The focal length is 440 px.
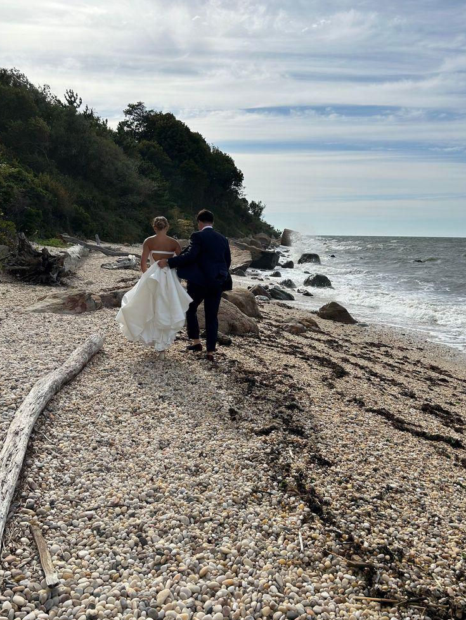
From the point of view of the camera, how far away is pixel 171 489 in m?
4.13

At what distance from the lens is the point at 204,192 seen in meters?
57.3

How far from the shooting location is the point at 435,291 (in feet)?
82.2

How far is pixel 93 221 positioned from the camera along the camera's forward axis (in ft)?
94.8

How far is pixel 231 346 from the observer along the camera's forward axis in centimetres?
883

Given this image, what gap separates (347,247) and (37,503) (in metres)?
69.9

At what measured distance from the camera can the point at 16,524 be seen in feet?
11.4

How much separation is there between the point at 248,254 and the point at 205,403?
31028mm

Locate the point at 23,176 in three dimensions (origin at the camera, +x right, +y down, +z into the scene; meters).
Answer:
(-10.57, -6.76, 21.90)

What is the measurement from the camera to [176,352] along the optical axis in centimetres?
773

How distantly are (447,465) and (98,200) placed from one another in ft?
98.8

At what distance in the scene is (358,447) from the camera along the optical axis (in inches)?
212

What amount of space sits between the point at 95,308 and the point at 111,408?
532 cm

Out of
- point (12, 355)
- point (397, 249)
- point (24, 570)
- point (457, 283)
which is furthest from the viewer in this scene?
point (397, 249)

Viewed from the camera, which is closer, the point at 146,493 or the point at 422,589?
the point at 422,589

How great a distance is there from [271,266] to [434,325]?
17.7 metres

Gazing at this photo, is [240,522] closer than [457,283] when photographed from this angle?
Yes

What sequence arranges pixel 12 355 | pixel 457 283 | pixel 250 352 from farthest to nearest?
pixel 457 283
pixel 250 352
pixel 12 355

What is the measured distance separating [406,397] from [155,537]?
597 centimetres

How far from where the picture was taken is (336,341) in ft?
39.3

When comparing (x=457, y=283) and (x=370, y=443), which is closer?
(x=370, y=443)

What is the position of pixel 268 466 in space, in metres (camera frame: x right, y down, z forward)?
(0.38, 1.66, 4.69)

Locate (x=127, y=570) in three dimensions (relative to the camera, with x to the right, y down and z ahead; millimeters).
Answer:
(-769, 1902, 3236)
